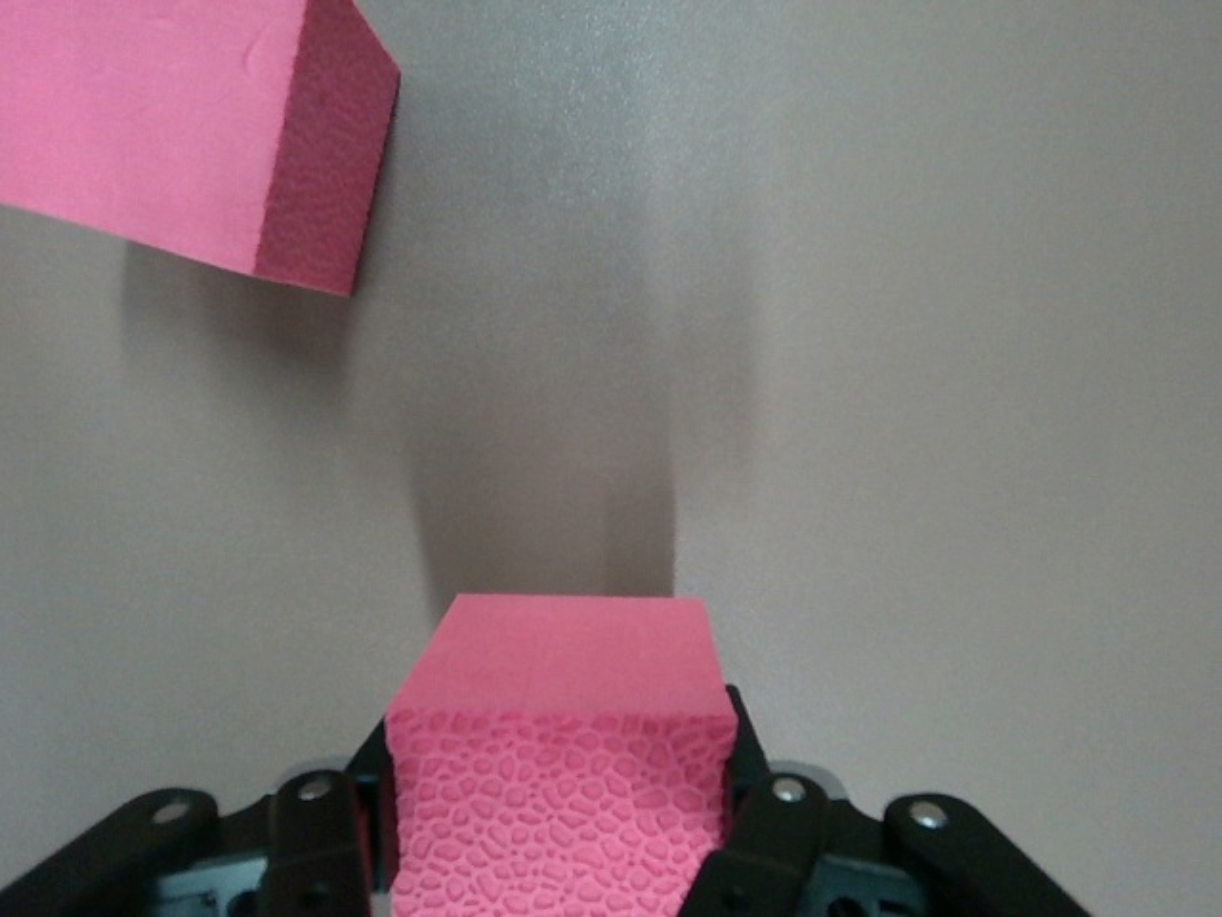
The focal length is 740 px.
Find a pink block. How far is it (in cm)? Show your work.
Pixel: (562, 726)
Edges: (394, 756), (726, 756)
Apparent size = 726 − 394 = 332 px
True size ≈ 5.5 cm
Distance = focal length × true size / apparent size = 740 × 5.5 / 332 = 12.3 cm
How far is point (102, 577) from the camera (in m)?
0.20
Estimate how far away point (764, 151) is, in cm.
19.3
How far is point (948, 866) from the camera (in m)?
0.10
